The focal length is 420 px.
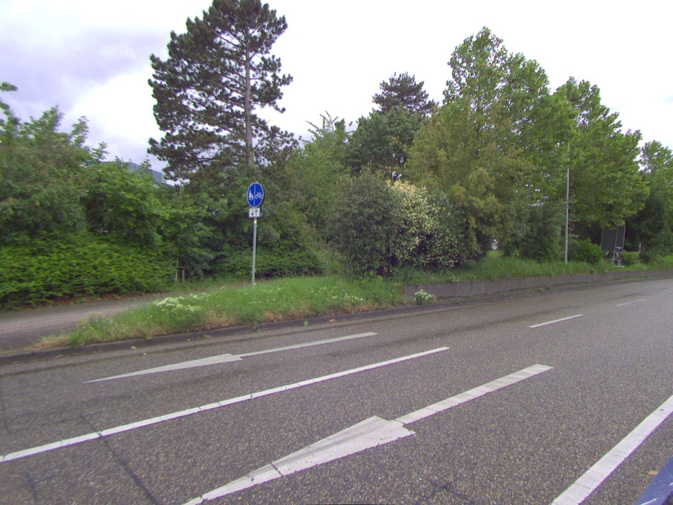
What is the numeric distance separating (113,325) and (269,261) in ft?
38.6

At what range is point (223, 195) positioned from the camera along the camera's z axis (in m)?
19.0

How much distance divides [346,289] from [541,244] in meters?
13.0

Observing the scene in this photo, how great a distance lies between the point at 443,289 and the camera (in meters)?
13.2

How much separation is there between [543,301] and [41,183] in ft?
48.2

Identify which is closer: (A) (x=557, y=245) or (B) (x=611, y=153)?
(A) (x=557, y=245)

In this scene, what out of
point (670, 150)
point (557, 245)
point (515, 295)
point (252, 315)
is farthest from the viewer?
point (670, 150)

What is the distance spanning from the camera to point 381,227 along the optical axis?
39.2 feet

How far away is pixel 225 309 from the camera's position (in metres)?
8.44

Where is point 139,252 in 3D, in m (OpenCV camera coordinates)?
(-6.37, -0.01, 13.83)

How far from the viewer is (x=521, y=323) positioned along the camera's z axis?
900 cm

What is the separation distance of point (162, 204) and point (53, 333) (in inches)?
386

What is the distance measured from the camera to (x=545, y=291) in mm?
16808

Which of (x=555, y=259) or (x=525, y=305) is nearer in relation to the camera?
(x=525, y=305)

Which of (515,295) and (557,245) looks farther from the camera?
(557,245)

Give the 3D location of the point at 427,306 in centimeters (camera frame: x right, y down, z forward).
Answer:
(264, 150, 1190)

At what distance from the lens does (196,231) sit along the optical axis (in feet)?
57.0

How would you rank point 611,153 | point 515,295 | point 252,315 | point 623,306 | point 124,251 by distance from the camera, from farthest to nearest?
point 611,153, point 515,295, point 124,251, point 623,306, point 252,315

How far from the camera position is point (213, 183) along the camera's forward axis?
20825mm

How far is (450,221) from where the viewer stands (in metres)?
13.9

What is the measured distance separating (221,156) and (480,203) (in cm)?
1380

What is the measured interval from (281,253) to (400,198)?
8.79 meters

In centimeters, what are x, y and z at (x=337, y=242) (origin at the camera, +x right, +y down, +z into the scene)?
(3, -31, 1298)
